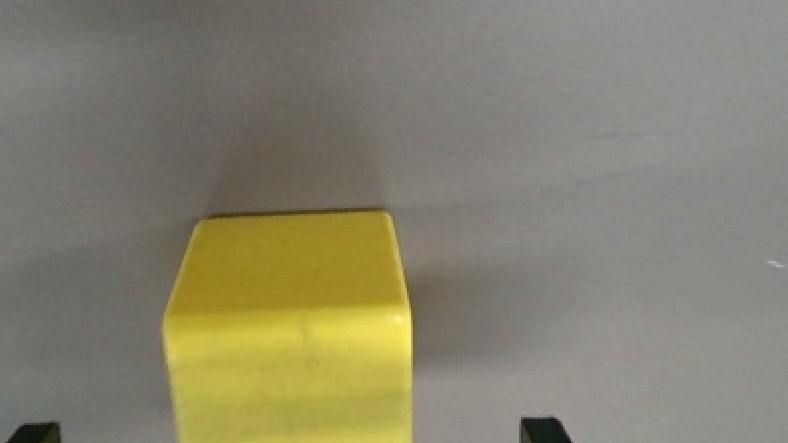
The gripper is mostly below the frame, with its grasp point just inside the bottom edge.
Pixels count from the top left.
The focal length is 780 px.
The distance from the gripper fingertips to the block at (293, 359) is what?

19 millimeters

